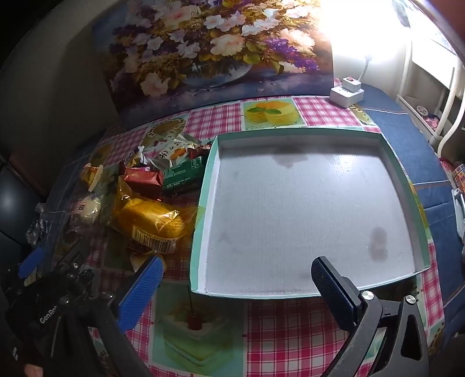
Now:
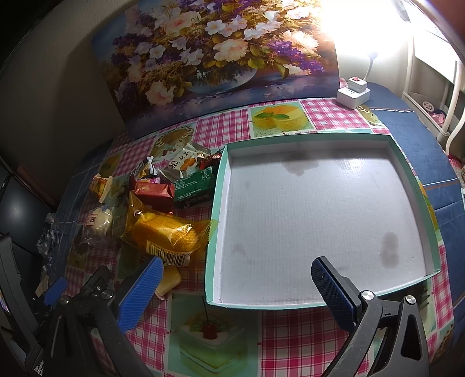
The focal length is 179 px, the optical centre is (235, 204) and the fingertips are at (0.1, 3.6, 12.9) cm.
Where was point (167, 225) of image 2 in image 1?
[154, 210]
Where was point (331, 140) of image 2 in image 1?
[321, 135]
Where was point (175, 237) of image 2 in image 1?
[161, 222]
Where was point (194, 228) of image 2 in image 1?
[181, 214]
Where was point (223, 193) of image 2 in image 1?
[212, 182]
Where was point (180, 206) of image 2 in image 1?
[168, 194]
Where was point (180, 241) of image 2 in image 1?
[166, 226]
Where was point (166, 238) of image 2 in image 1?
[152, 223]
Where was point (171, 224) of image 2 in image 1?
[158, 209]
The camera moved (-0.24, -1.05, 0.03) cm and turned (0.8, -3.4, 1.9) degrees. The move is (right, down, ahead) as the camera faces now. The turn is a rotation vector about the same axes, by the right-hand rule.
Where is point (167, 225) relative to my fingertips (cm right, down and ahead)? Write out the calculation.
In image 1: (154, 210)
Lens distortion: small
Corrected for the turn = (154, 210) rotated by (-0.8, 3.4, -1.9) degrees = (167, 215)
Disparity in y = 215 - 225 = -10 px
Pixels from centre = 215 - 204 = 11 px
Depth = (focal length · move down - pixels from centre · move ahead) / disparity = (179 · (-1.05) - 11 · 0.03) / (-10) = (-187.95 - 0.33) / (-10) = -188.28 / (-10) = 18.8 cm
Right of the camera ≈ -7.6 cm
Down from the camera ≈ 2.4 cm
From the fingertips = (right, down, depth) - fingertips = (-7.6, 2.4, 18.8) - (0.1, 3.6, 12.9) = (-7.7, -1.2, 5.9) cm
Would closing now pinch that exact spot? no
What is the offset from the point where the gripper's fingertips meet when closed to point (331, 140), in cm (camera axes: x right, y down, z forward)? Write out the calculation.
In image 1: (321, 135)
Lens distortion: too large to triangulate
Estimated depth ≈ 24.1 cm
Right of the camera ≈ 15.1 cm
Down from the camera ≈ -10.1 cm
From the fingertips = (right, down, depth) - fingertips = (15.1, -10.1, 24.1) - (0.1, 3.6, 12.9) = (15.0, -13.7, 11.2) cm
Would closing now pinch that exact spot? no
